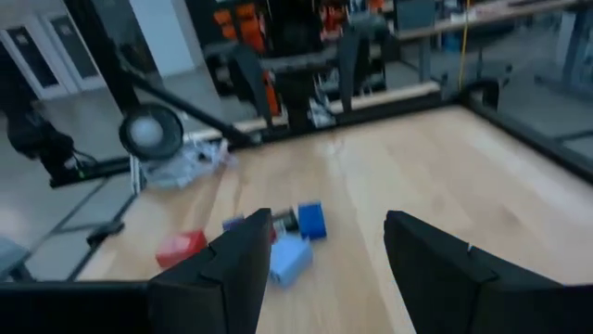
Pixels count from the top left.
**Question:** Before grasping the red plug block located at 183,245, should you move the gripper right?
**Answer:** No

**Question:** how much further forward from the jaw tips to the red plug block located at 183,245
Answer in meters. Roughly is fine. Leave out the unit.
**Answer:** 0.25

